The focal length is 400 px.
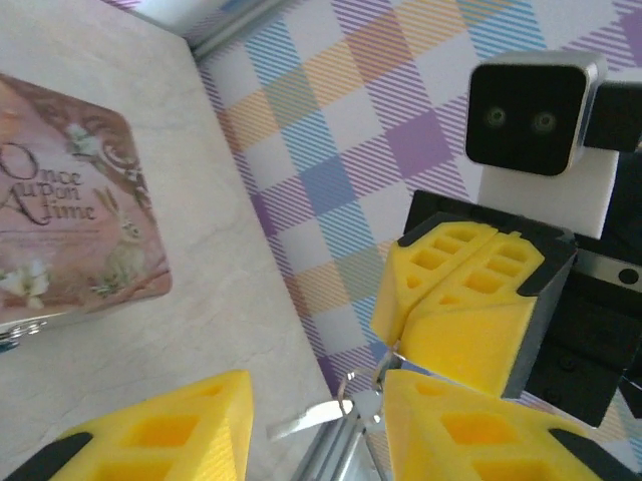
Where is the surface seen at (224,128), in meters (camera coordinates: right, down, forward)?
(-0.180, -0.223, 0.776)

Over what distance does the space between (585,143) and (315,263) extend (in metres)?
0.628

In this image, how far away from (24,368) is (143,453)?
32.2 centimetres

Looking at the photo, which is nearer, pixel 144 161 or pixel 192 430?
pixel 192 430

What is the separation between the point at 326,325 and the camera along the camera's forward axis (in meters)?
0.775

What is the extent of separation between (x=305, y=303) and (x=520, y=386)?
2.158 feet

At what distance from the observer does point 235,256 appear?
1.975 feet

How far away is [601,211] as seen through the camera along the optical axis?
153mm

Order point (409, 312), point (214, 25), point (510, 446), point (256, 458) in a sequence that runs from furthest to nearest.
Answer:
point (214, 25) > point (256, 458) > point (409, 312) > point (510, 446)

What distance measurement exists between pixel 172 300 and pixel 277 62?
0.484 metres

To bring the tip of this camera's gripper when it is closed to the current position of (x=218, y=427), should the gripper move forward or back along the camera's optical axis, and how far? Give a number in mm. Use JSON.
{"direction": "back", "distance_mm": 27}

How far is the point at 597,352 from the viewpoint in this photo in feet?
0.482

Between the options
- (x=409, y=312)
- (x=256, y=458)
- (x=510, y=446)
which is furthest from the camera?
(x=256, y=458)

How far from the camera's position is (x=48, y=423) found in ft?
0.997

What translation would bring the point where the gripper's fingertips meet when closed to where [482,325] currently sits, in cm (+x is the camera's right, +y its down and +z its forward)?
(4.6, -1.2, 1.8)

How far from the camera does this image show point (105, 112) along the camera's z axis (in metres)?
0.350

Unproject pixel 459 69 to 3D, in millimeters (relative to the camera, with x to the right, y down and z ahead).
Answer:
(230, -274, 622)

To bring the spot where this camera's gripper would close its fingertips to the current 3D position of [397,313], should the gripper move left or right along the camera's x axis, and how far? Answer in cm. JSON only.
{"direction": "right", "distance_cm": 2.3}

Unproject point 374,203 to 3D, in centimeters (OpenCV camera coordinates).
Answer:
(10.6, -6.8, 70.5)

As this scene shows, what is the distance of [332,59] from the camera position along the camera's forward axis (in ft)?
2.249

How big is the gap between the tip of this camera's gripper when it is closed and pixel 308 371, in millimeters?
610

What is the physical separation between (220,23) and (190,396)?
0.768 meters

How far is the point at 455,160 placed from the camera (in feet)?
2.128

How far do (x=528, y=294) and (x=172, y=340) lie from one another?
1.324ft

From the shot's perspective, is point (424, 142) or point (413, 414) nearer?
point (413, 414)

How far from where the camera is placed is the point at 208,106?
0.684 m

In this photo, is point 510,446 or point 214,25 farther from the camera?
point 214,25
